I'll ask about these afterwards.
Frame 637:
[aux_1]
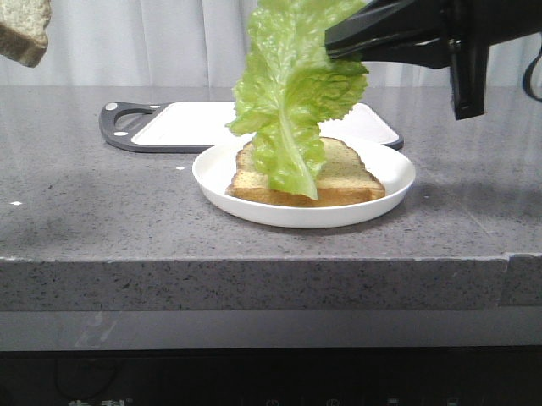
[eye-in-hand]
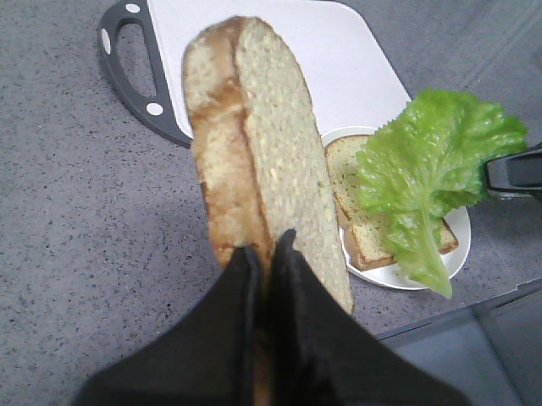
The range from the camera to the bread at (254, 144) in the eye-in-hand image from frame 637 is 122 millimetres.
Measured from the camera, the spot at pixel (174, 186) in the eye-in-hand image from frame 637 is 374 millimetres away.
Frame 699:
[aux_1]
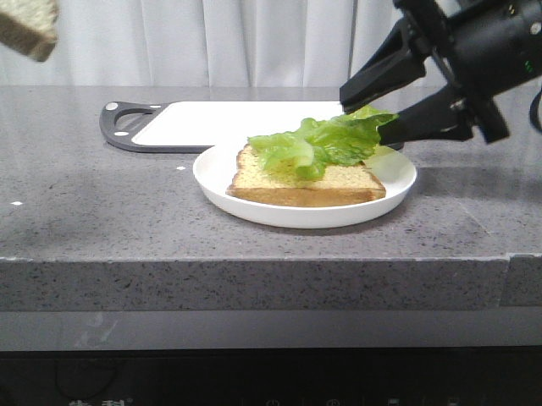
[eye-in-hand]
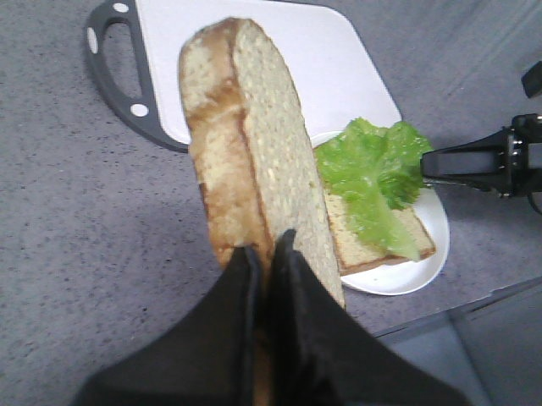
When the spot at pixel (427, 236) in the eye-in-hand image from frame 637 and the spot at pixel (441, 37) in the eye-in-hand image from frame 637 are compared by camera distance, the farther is the spot at pixel (441, 37) in the eye-in-hand image from frame 637.
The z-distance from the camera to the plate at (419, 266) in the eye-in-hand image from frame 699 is 406 millimetres.
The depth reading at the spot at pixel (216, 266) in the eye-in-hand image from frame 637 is 344 millimetres.
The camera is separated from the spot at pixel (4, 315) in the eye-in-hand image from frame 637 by 282 millimetres.
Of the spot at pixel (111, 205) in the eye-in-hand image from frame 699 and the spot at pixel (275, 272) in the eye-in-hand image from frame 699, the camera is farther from the spot at pixel (111, 205) in the eye-in-hand image from frame 699.
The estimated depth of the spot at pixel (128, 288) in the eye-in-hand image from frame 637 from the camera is 315 millimetres.
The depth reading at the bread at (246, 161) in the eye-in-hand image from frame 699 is 120 millimetres.
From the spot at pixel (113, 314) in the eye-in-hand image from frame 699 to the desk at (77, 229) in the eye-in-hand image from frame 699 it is 74 millimetres.
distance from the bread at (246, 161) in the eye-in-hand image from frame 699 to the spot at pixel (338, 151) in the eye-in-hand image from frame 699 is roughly 307 millimetres
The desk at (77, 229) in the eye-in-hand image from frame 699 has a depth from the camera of 327 millimetres.
